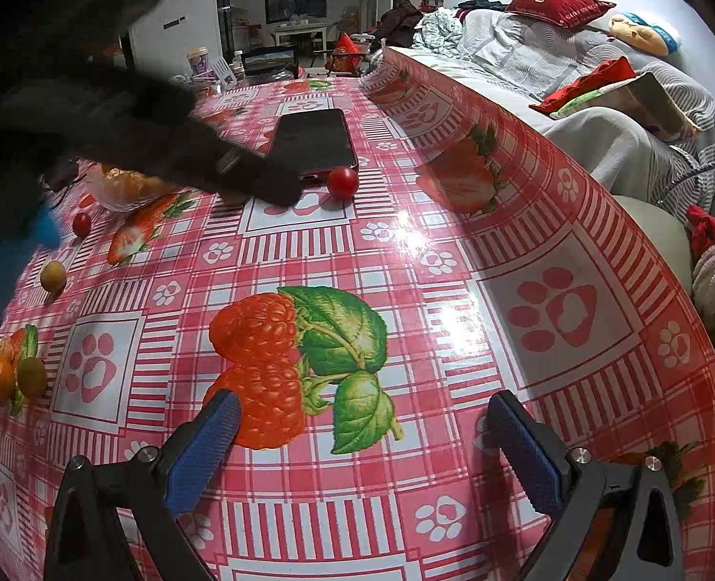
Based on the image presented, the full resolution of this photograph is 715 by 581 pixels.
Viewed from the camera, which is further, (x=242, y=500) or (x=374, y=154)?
(x=374, y=154)

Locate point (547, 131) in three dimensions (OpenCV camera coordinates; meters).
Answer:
(0.460, -0.398, 0.537)

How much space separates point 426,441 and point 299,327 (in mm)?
73

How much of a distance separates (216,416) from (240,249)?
4.13 inches

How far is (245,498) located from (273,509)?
12mm

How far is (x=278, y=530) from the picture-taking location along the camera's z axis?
0.253 feet

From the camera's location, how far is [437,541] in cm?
7.4

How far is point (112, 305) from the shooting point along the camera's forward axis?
13.8 cm

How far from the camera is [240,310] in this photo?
0.449 ft

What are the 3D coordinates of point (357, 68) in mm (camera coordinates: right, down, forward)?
(-7, -1692, 1789)

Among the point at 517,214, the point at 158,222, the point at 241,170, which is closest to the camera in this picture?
the point at 241,170

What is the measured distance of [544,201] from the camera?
134 mm

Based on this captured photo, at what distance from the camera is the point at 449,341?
12.5cm

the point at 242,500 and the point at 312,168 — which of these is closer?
the point at 242,500

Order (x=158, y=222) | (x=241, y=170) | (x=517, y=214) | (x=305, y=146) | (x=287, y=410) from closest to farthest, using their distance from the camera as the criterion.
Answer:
(x=241, y=170)
(x=287, y=410)
(x=517, y=214)
(x=158, y=222)
(x=305, y=146)

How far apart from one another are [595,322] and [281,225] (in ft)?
0.587

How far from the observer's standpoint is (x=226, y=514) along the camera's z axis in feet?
0.260

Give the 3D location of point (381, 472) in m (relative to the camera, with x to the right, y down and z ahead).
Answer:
(0.009, 0.065, 0.092)

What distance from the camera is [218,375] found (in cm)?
11.5

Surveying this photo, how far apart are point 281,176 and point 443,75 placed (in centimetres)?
22.0

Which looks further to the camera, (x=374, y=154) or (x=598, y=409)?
(x=374, y=154)

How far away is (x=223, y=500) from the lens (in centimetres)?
8.3

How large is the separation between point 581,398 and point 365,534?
102 millimetres
